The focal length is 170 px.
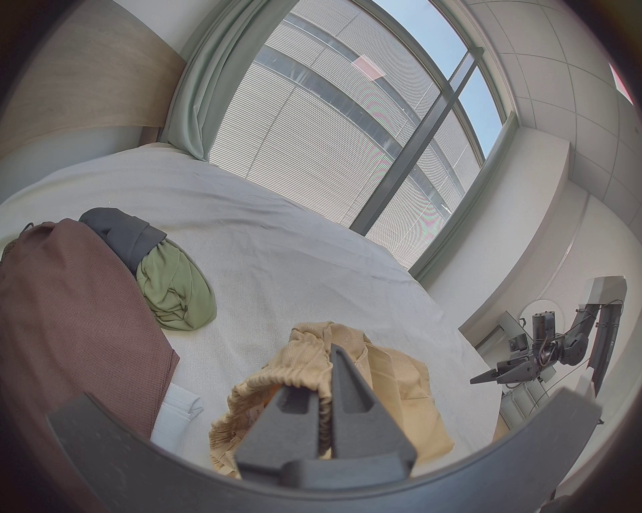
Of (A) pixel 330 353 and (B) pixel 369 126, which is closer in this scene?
(A) pixel 330 353

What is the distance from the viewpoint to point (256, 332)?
0.243m

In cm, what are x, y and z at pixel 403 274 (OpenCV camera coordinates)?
(60.0, 12.4, 118.0)

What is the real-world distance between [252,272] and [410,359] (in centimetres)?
38.1

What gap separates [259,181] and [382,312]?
108.8cm

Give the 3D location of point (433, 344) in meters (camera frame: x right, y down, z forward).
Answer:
(0.403, 0.312, 0.513)

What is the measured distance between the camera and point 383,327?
17.34 inches

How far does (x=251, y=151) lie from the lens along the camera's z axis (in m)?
0.950

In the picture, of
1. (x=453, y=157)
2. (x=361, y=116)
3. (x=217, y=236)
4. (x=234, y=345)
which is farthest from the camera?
(x=453, y=157)

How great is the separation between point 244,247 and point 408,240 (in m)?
1.790

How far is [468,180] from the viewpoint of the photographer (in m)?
1.551

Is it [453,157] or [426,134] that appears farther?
[453,157]

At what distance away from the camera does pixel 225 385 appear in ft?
0.508

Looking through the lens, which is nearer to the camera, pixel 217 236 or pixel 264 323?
pixel 264 323

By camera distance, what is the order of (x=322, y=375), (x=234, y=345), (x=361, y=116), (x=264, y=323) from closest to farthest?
(x=322, y=375) → (x=234, y=345) → (x=264, y=323) → (x=361, y=116)

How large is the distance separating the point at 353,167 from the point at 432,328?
121.8cm

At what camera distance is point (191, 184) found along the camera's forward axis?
0.480 metres

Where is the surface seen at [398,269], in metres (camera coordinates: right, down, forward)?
(0.559, 0.088, 1.191)

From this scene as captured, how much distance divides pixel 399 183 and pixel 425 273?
115.3 cm

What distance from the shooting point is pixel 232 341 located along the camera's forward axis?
20.8cm

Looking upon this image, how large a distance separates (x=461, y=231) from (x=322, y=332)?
91.05 inches

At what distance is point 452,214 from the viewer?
163.8 centimetres

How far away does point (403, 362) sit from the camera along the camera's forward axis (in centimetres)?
28.2
